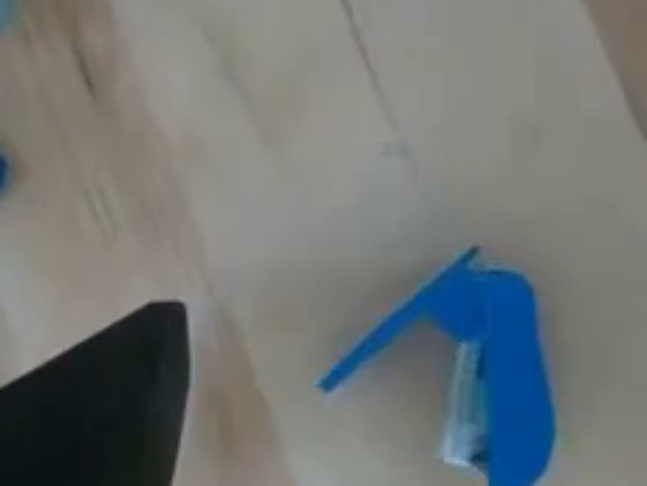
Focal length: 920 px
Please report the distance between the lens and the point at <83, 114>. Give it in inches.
approx. 7.4 in
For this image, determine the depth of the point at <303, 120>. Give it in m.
approx. 0.183 m
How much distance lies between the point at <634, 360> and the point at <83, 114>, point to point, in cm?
approx. 12.0 cm
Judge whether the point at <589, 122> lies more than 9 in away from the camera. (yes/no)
no
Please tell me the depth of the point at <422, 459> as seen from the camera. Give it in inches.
approx. 7.1 in
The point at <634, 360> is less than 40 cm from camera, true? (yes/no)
yes
